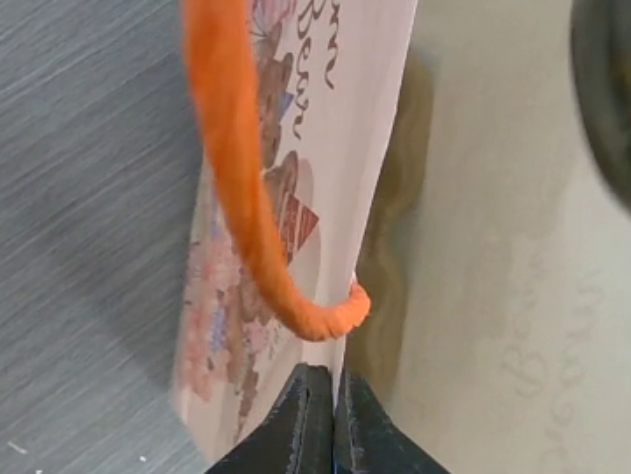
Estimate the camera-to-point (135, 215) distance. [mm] Approximately 397 millimetres.
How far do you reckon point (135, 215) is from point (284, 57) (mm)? Roughly 221 millimetres in a straight line.
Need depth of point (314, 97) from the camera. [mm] It's about 170 millimetres away.
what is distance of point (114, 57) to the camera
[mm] That's 402 millimetres.
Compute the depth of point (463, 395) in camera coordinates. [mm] Estimated at 277 millimetres.
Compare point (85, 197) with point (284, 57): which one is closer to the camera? Going with point (284, 57).
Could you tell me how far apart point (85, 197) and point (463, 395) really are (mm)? Somewhere around 238 millimetres.
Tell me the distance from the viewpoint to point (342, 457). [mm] It's roughly 93 millimetres from the lens.
